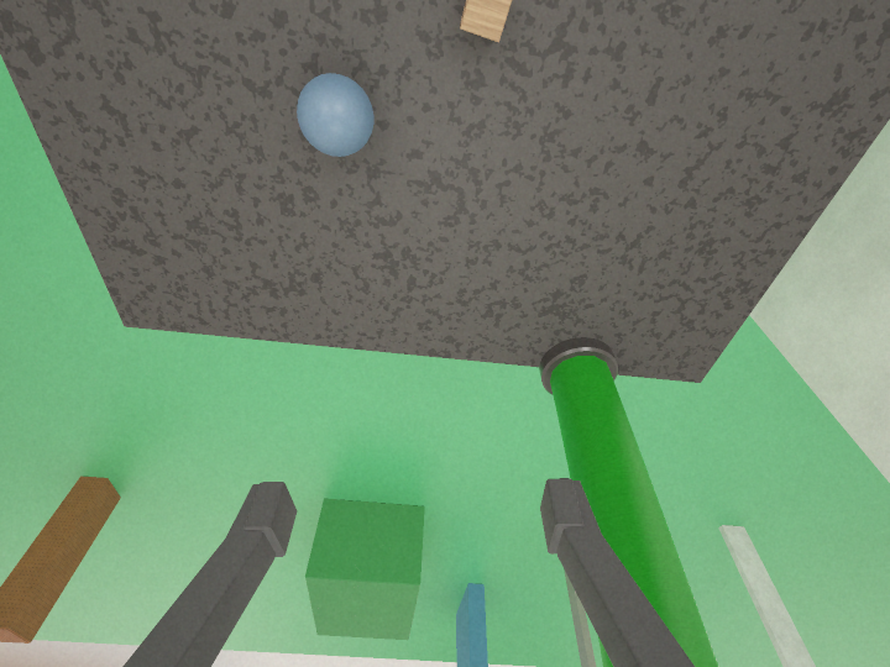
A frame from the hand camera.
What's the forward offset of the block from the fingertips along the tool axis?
Along the gripper's pointing direction, the block lies ahead of the fingertips by 0.291m.
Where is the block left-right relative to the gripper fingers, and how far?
The side offset from the fingertips to the block works out to 0.036m to the right.
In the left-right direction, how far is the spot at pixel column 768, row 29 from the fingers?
The lateral offset of the spot at pixel column 768, row 29 from the gripper fingertips is 0.244m to the right.
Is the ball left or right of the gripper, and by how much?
Centering the tool tip on the ball calls for a sideways translation of 0.068m to the left.
